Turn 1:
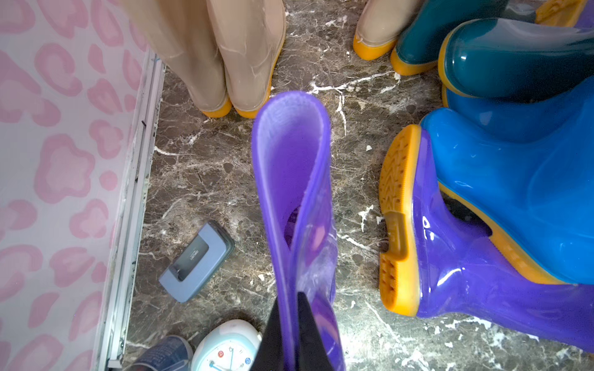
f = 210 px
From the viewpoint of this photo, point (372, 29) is 32.6 cm away.
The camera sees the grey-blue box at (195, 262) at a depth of 30.4 cm.
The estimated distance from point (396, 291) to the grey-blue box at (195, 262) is 27.6 cm.
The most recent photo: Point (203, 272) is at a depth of 29.3 cm.
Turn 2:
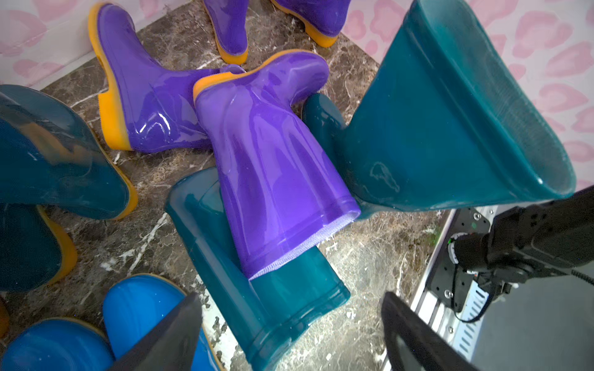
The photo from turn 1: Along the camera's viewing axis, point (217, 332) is 28.5 cm out.
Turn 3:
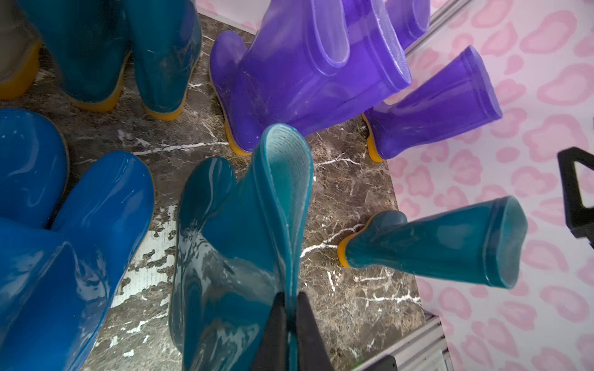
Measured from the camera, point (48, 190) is 23.1 cm away.
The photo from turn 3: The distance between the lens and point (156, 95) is 29.5 cm.
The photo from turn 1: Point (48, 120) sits 27.5 cm from the camera.
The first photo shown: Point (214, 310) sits 31.3 cm from the camera.
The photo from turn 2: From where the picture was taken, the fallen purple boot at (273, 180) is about 23.5 cm away.
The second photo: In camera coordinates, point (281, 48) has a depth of 47.1 cm.
